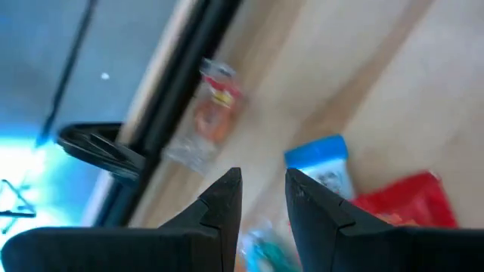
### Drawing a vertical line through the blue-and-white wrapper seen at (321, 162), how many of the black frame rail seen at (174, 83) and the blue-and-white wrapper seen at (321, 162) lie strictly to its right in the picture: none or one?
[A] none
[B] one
[A]

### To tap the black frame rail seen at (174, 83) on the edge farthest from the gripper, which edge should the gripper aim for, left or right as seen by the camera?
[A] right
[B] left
[B]

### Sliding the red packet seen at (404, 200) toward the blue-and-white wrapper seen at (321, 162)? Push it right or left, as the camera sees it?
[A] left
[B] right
[A]

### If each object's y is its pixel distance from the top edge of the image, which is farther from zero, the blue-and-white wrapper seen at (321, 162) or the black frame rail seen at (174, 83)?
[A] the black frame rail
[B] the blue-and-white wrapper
[B]

